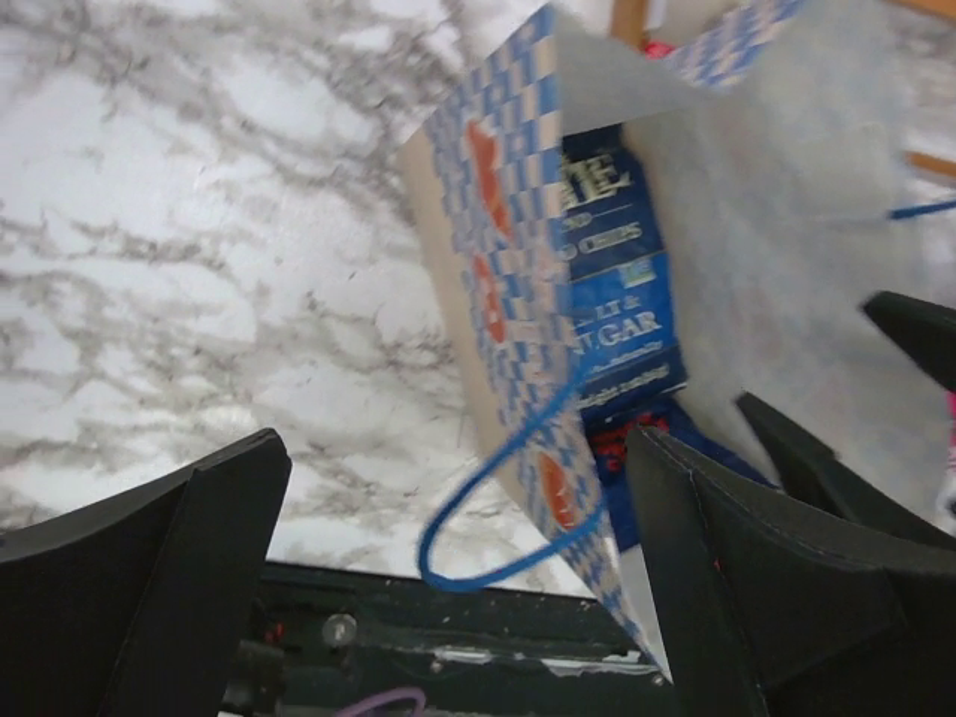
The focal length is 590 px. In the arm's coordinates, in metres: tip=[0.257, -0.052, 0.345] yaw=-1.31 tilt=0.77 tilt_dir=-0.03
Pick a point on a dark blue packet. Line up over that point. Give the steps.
Dark blue packet: pixel (616, 254)
Where the gripper would land: (359, 332)
Offset right in the image ≈ 0.163 m
Offset up in the image ≈ 0.058 m
Image right, in the arm's axes = (cos(yaw), sin(yaw)) = (cos(-1.31), sin(-1.31)) = (0.258, -0.966)
Image up, in the arm's axes = (-sin(yaw), cos(yaw)) = (0.966, 0.258)
Move = offset right * image right + offset up * image up = 0.163 * (0.258, -0.966) + 0.058 * (0.966, 0.258) = (0.098, -0.142) m
Goal = tip + move = (0.257, -0.052) + (0.098, -0.142) = (0.355, -0.194) m
Length of the move = sqrt(0.098^2 + (-0.142)^2) = 0.173 m
Lined up before the move (within 0.02 m)? 0.173 >= 0.02, so no
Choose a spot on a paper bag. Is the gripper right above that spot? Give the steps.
Paper bag: pixel (762, 133)
Where the gripper would land: (359, 332)
Offset right in the image ≈ 0.189 m
Offset up in the image ≈ 0.115 m
Image right, in the arm's axes = (cos(yaw), sin(yaw)) = (cos(-1.31), sin(-1.31)) = (0.258, -0.966)
Image up, in the arm's axes = (-sin(yaw), cos(yaw)) = (0.966, 0.258)
Move = offset right * image right + offset up * image up = 0.189 * (0.258, -0.966) + 0.115 * (0.966, 0.258) = (0.160, -0.153) m
Goal = tip + move = (0.257, -0.052) + (0.160, -0.153) = (0.417, -0.205) m
Length of the move = sqrt(0.160^2 + (-0.153)^2) = 0.221 m
Lined up (within 0.02 m)? 0.221 >= 0.02, so no
